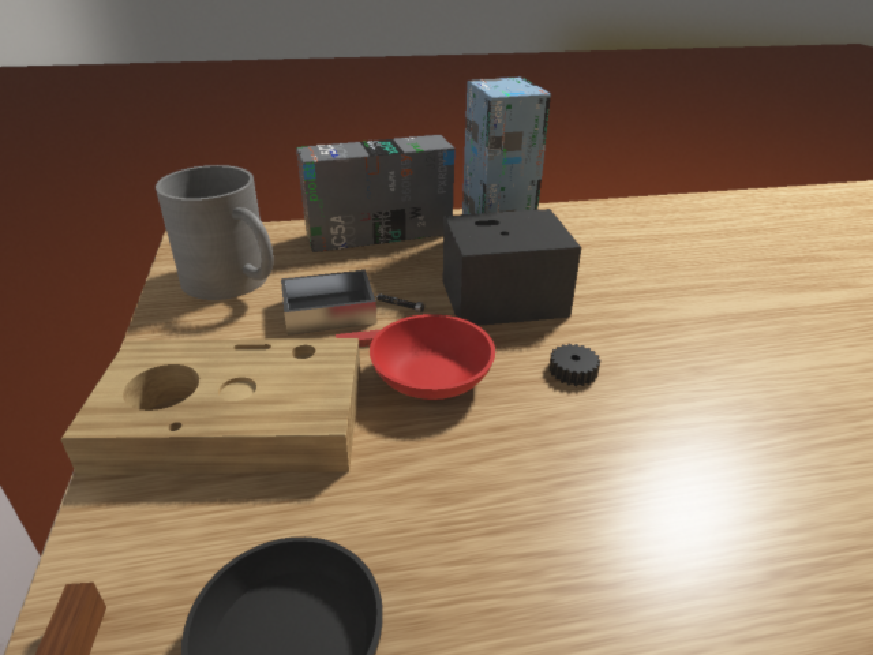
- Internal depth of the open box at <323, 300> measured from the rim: 0.02 metres
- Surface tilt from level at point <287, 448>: 90 deg
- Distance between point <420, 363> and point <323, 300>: 0.12 metres
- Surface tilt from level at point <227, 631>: 0 deg
